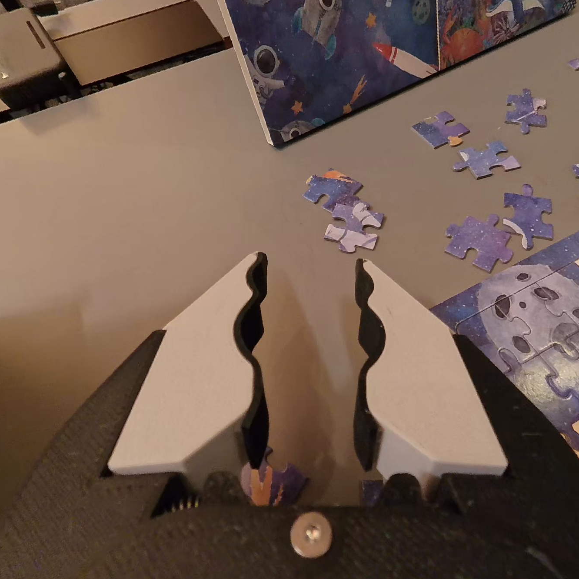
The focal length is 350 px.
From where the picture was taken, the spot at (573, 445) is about 14 cm away.
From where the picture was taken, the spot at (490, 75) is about 27 cm away.
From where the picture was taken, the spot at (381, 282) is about 12 cm away.
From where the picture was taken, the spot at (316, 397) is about 17 cm away.
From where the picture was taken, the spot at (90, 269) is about 23 cm away.
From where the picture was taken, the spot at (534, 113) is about 24 cm away.
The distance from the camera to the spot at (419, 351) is 8 cm.
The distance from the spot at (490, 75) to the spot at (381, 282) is 26 cm.
